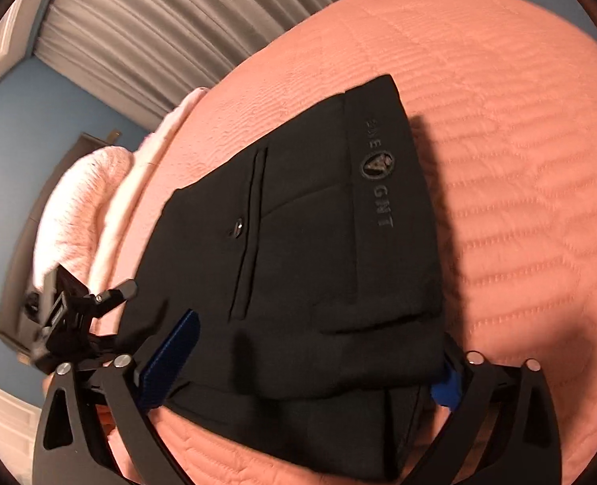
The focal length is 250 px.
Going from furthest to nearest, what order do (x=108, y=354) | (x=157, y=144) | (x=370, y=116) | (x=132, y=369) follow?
(x=157, y=144) > (x=108, y=354) > (x=370, y=116) > (x=132, y=369)

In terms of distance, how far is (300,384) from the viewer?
0.090m

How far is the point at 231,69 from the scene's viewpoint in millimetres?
1288

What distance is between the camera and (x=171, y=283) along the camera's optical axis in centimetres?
20.0

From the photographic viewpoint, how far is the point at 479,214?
101 millimetres

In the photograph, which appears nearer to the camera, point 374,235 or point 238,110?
point 374,235

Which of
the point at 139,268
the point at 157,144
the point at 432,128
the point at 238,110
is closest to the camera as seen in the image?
the point at 432,128

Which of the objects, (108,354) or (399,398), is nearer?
(399,398)

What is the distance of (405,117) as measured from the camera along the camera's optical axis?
103mm

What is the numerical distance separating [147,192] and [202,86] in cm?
121.9

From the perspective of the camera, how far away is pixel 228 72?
4.309 feet

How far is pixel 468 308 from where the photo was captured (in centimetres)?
8.8

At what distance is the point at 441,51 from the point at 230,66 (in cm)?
157.8

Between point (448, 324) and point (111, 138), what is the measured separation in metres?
2.360

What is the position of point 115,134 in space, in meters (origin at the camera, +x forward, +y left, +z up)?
(1.532, 1.581, 0.925)

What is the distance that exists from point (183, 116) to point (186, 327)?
43.88 inches

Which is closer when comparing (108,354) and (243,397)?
(243,397)

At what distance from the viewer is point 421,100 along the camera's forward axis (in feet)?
0.514

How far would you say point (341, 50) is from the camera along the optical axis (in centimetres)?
29.3

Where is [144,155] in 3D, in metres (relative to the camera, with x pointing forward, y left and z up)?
(0.908, 0.701, 0.396)

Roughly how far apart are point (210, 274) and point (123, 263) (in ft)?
1.584

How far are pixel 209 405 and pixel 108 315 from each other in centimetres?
48.2

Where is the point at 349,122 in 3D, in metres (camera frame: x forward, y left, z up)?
(0.124, -0.029, 0.067)
